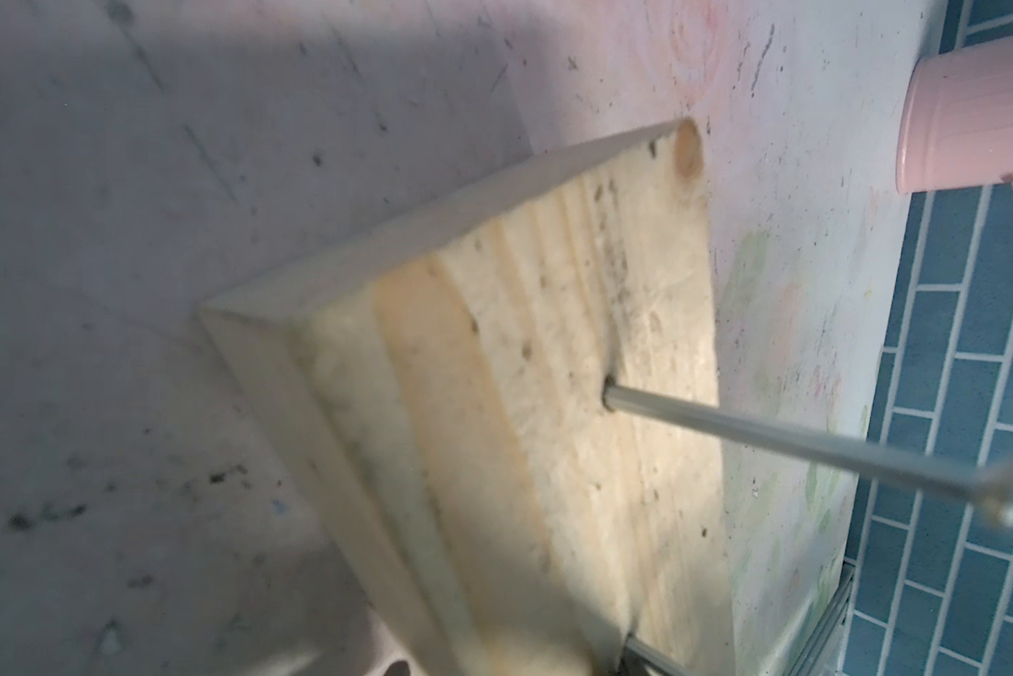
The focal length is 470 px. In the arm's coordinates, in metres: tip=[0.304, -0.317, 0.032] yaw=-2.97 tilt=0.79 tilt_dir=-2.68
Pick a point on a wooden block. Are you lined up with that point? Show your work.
Wooden block: pixel (519, 513)
Where the gripper would land if it went straight down: (511, 667)
Offset right in the picture ≈ -0.010 m
Offset up in the picture ≈ 0.041 m
Picture right, in the arm's axes = (cos(yaw), sin(yaw)) = (cos(-2.97), sin(-2.97)) = (-0.985, -0.171)
Picture up, in the arm's axes = (-sin(yaw), cos(yaw)) = (0.171, -0.985)
Move = offset right * picture right + offset up * picture up = -0.010 * (-0.985, -0.171) + 0.041 * (0.171, -0.985) = (0.017, -0.039) m
Goal = tip + move = (0.304, -0.317) + (0.017, -0.039) = (0.321, -0.356) m
Distance to move = sqrt(0.017^2 + (-0.039)^2) = 0.043 m
Lined up (within 0.02 m)? 0.043 >= 0.02, so no
